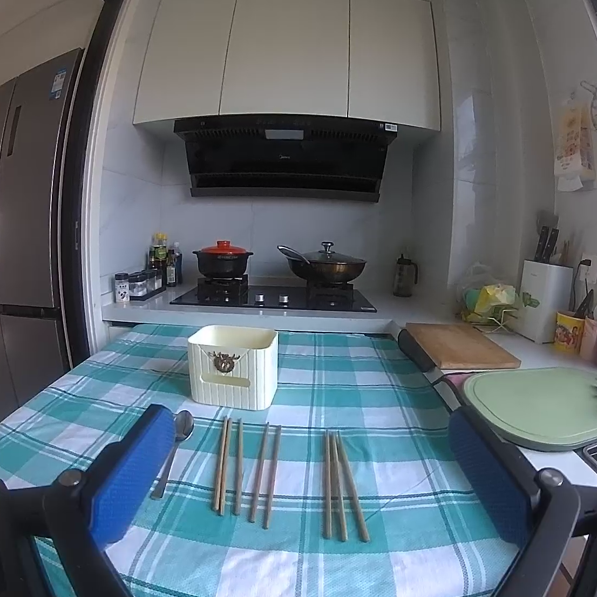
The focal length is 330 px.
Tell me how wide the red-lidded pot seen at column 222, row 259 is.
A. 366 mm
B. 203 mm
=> B
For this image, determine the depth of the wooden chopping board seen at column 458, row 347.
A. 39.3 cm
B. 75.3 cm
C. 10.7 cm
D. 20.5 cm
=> B
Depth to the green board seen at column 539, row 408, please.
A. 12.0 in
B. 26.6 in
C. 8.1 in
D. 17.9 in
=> D
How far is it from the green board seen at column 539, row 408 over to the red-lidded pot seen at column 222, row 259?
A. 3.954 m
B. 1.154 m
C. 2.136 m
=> B
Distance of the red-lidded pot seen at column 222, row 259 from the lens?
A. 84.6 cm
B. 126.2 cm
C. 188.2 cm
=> B
